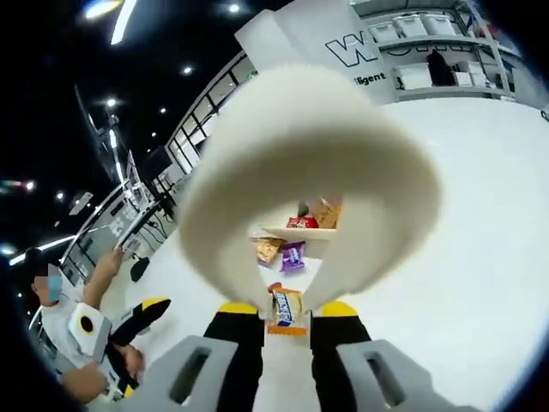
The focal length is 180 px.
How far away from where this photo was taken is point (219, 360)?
0.04m

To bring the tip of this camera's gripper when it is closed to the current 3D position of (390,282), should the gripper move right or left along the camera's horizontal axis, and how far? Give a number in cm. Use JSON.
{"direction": "right", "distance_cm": 7.7}

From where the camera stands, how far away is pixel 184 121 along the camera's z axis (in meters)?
4.17

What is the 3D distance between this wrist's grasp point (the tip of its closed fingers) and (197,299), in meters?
0.18

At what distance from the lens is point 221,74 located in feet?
9.28

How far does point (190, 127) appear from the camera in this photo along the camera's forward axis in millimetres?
4273

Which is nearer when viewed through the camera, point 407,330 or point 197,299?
point 407,330

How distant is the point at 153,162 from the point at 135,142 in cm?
282.8

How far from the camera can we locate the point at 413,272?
0.391ft

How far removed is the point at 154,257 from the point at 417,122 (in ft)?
2.96

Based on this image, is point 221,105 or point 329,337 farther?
point 221,105

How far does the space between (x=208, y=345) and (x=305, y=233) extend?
0.15 metres

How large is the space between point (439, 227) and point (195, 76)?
4343mm

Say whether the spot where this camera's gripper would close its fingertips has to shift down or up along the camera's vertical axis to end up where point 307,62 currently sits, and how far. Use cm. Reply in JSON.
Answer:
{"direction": "up", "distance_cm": 216.2}

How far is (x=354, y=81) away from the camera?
1.79 meters

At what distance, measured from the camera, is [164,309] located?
190mm

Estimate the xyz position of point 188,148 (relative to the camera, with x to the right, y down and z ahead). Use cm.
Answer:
(-300.2, -209.9, 481.9)

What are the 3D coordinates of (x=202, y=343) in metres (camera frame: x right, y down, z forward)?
(-0.032, 0.050, 0.052)

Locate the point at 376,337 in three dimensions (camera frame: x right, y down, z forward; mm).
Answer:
(66, 88, 96)

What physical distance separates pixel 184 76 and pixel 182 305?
412.6 centimetres

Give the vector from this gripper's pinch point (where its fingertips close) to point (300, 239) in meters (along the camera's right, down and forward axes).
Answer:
(0.008, -0.026, 0.085)

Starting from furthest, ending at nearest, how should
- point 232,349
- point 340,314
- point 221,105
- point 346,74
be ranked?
point 221,105 > point 346,74 > point 340,314 > point 232,349

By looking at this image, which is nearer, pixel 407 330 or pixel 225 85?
pixel 407 330

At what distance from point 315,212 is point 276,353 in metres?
0.15

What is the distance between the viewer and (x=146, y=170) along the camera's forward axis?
6.324 feet

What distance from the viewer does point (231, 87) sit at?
9.899 feet

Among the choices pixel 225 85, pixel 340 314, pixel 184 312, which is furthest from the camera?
pixel 225 85
